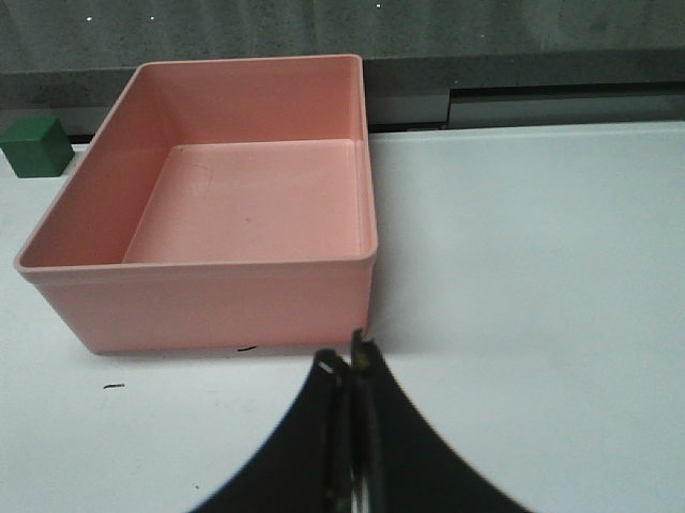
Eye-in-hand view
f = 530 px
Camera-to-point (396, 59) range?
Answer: 581 mm.
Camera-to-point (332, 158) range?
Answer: 600 mm.
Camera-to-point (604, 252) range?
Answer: 478 mm.
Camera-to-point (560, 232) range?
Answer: 499 mm.
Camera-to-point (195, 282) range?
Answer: 350 mm.
